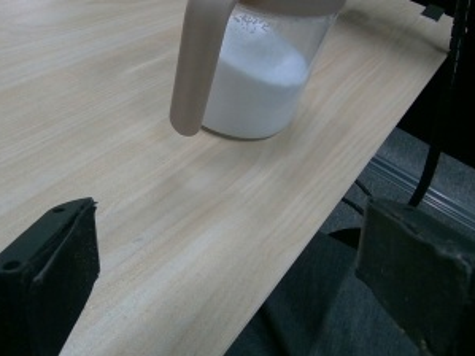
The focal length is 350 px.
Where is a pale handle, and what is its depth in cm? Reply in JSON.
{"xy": [196, 91], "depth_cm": 15.3}
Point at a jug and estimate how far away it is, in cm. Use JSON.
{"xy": [251, 40], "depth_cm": 16.2}
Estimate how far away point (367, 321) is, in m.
0.265
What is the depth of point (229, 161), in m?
0.197
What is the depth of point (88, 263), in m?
0.089
